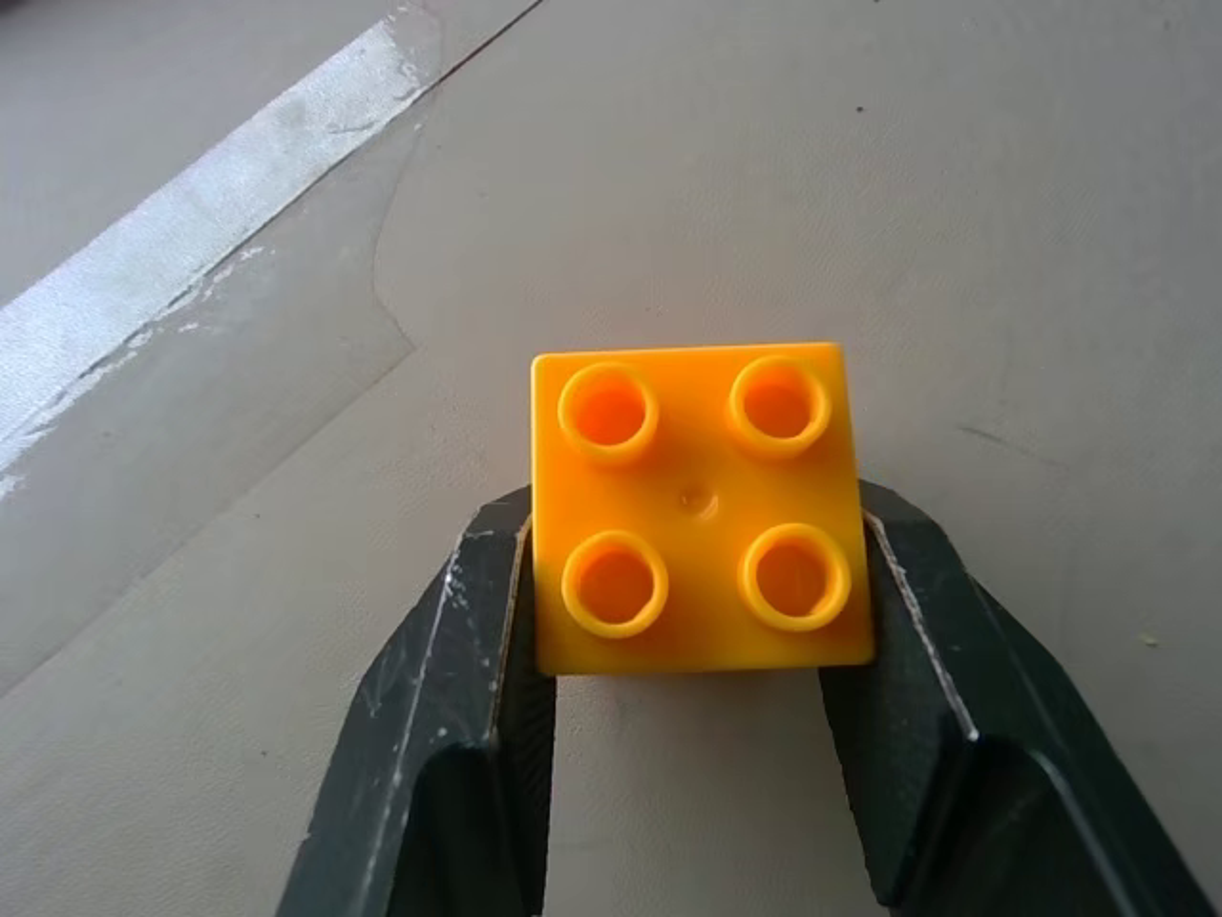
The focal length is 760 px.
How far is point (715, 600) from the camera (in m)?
0.075
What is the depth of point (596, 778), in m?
0.089
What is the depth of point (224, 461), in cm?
12.0
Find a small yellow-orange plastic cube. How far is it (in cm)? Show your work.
Position in the image: (701, 543)
Edges: (533, 516), (857, 503)
Apparent size = sqrt((857 - 533)^2 + (516 - 503)^2) = 324 px
Physical size: about 3.4 cm
Distance = focal length * physical size / apparent size = 760 * 3.4 / 324 = 8.0 cm
